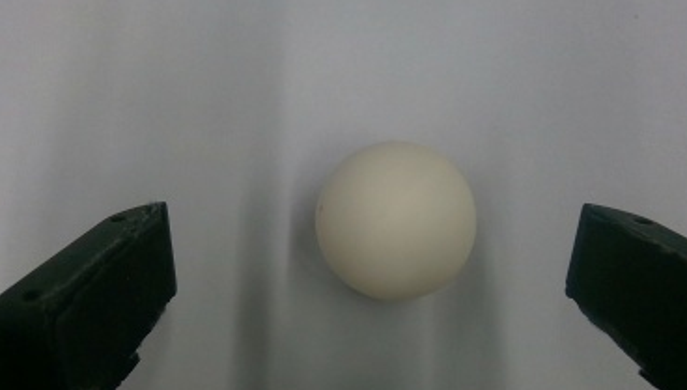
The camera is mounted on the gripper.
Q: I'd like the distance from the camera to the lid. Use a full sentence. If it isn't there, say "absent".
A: absent
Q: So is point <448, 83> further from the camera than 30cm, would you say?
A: No
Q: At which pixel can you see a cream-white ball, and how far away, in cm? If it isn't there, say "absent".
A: <396, 219>, 8.6cm
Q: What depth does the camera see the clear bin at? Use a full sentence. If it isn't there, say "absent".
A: absent
